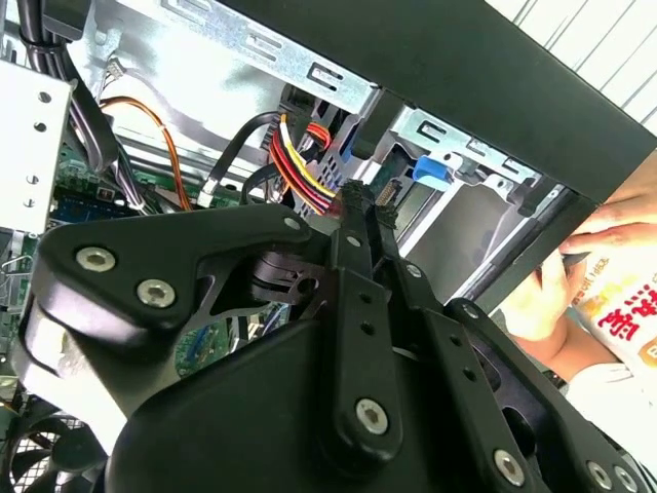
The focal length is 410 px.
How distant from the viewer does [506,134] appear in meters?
0.156

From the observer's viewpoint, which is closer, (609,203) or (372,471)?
(372,471)

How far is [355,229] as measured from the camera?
126mm

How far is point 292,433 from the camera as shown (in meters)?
0.063

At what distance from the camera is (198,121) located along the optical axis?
299 mm

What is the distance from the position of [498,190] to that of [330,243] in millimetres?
114

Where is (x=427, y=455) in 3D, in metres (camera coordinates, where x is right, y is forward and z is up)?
(0.017, 0.070, -0.036)

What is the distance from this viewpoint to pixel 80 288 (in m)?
0.064

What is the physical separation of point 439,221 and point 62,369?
24.2 centimetres

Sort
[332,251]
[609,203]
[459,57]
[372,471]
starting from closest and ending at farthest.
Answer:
[372,471], [332,251], [459,57], [609,203]

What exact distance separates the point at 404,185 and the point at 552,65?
0.236 feet

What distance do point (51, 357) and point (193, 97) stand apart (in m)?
0.252

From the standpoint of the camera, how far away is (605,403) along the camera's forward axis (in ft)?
1.924

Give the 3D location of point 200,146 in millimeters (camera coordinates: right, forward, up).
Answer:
(-96, 311, 75)

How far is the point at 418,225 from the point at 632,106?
328 millimetres

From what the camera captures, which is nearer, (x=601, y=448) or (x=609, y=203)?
(x=601, y=448)

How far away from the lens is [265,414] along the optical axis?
6.5cm

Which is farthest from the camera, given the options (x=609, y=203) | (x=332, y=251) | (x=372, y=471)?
(x=609, y=203)

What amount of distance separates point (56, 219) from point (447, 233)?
261 millimetres

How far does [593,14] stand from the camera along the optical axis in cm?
31.4

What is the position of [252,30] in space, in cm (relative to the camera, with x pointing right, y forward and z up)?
(-2.1, 11.6, 6.1)

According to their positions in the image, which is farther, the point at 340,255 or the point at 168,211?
the point at 168,211

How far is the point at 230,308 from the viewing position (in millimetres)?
106
